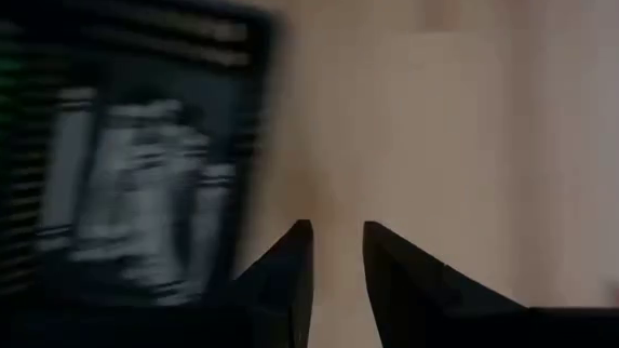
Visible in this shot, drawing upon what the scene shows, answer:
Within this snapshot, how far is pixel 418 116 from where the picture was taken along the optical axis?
19.3cm

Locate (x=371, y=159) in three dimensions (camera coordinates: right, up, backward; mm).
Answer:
(33, 8, -191)

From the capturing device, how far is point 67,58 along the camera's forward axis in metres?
0.162

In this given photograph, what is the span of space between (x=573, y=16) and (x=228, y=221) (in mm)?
226

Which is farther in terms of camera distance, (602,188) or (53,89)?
(602,188)

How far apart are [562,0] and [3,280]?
1.046 feet

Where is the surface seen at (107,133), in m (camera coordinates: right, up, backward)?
(-0.096, 0.019, -0.166)

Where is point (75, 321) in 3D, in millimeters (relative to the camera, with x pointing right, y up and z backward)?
(-24, -15, -35)

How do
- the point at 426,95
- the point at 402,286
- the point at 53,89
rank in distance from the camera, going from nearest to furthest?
1. the point at 402,286
2. the point at 53,89
3. the point at 426,95

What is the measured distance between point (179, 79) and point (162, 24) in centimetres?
3.3

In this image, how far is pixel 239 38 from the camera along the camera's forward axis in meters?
0.144

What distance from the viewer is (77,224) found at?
0.542 ft

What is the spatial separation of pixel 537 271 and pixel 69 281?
255mm

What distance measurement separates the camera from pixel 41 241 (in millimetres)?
163

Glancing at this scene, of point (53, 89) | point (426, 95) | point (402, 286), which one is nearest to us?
point (402, 286)

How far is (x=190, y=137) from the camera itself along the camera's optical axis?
170 mm

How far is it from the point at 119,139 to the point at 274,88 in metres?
0.080

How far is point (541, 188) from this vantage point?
20.4 cm

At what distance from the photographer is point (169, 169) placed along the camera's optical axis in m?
0.168

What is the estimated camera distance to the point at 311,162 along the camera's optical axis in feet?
0.615

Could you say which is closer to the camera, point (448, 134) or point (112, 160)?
point (112, 160)

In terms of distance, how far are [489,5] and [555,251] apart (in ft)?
0.485

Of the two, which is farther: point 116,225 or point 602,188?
point 602,188
